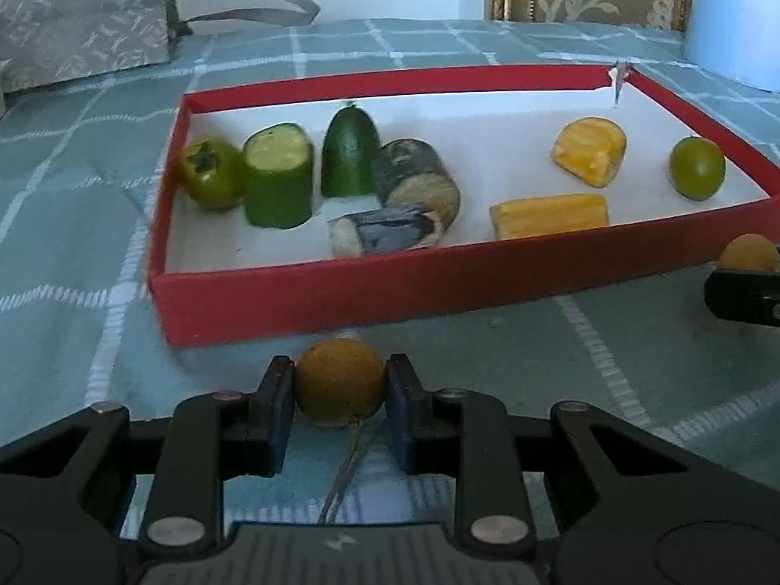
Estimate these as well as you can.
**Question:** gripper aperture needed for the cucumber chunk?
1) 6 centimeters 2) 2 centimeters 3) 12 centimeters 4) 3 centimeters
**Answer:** 4)

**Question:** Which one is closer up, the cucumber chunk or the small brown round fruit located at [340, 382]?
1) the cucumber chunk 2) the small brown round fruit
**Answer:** 2)

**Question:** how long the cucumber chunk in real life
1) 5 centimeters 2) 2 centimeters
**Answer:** 1)

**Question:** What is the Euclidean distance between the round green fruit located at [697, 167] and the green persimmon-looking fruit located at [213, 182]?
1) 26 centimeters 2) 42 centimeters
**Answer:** 1)

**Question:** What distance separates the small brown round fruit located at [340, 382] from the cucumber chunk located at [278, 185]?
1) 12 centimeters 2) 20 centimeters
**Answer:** 1)

